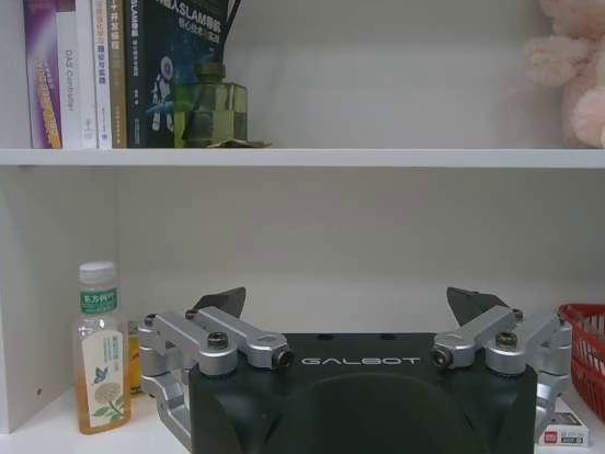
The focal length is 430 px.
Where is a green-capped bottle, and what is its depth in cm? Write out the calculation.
Location: (102, 362)
Opposite edges: (97, 261), (104, 430)
Size in pixels = sqrt((104 - 97)^2 + (430 - 261)^2) = 169 px
Physical size: about 20.9 cm
Distance = focal length * physical size / size in pixels = 430 * 20.9 / 169 = 53.2 cm
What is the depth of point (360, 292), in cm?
70.2
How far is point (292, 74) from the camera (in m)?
0.68
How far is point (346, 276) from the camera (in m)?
0.70
